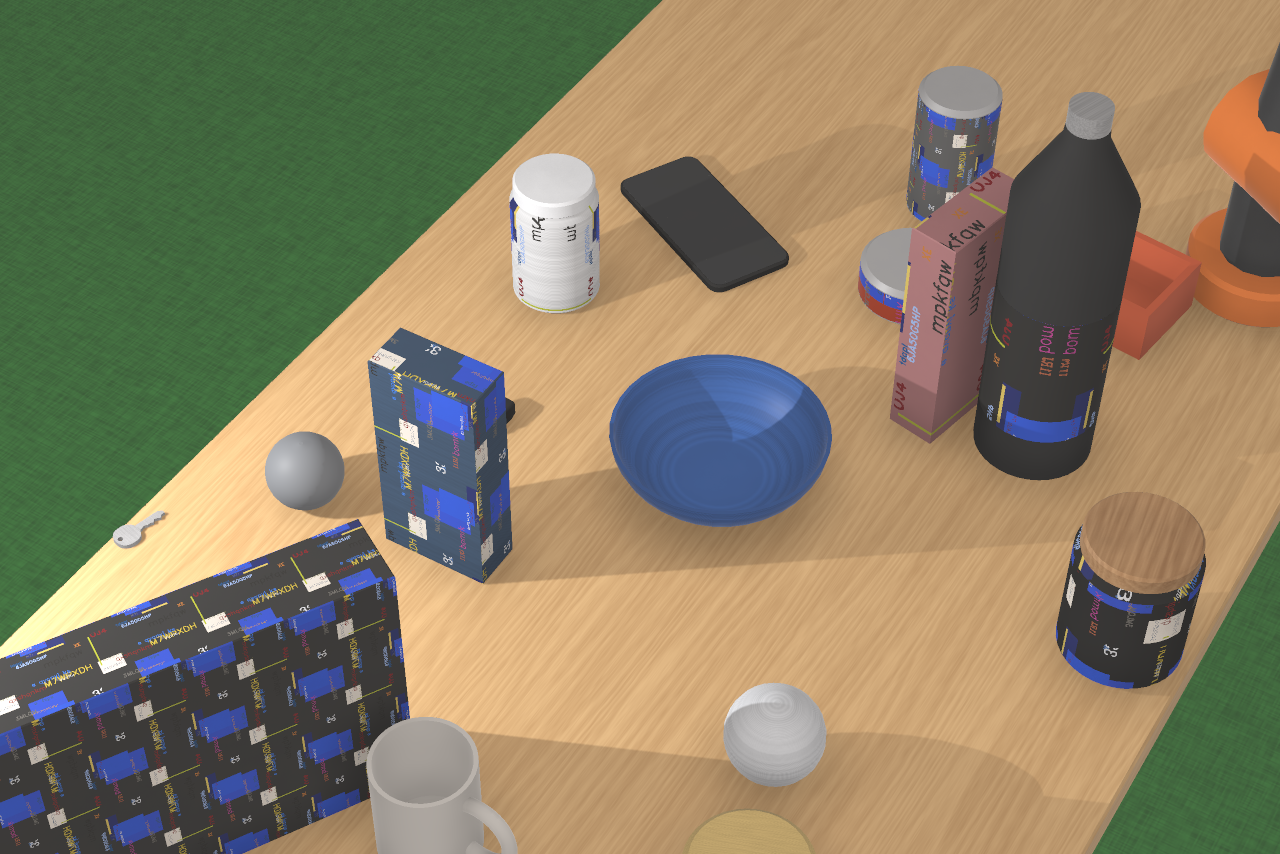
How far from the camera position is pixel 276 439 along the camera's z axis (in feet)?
5.759

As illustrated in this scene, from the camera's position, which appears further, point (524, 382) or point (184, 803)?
point (524, 382)

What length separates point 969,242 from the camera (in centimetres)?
162.8

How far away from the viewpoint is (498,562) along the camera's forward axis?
65.61 inches

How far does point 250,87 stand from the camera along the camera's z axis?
333.0 centimetres

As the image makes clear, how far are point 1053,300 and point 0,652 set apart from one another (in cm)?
75.8

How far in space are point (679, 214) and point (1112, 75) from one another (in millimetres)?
432

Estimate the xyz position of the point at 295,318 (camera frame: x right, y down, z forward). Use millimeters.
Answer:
(-438, -138, 2999)

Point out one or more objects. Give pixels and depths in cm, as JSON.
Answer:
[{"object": "phone", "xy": [704, 224], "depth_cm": 191.6}, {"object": "mug", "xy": [430, 776], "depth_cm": 151.2}]

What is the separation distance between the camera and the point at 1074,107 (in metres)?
1.538

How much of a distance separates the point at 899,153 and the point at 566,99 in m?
0.292

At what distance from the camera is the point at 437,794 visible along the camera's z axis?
1526 millimetres

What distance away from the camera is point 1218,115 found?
178.7 centimetres

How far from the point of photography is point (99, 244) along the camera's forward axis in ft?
10.155

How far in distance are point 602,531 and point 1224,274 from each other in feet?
1.770

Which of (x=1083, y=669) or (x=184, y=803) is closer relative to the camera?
(x=184, y=803)

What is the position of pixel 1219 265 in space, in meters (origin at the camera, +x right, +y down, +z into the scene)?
(0.453, -0.126, 1.845)
